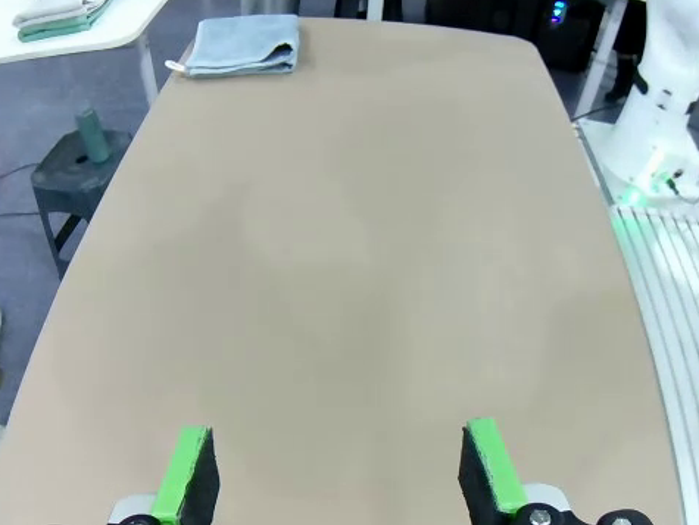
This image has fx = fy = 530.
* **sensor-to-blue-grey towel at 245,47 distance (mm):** 781
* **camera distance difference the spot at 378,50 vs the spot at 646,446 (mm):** 412
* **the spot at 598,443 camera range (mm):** 410
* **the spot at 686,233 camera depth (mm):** 797
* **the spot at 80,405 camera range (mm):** 410
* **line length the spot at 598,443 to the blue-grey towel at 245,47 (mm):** 721
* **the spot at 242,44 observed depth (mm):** 788
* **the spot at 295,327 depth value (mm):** 475
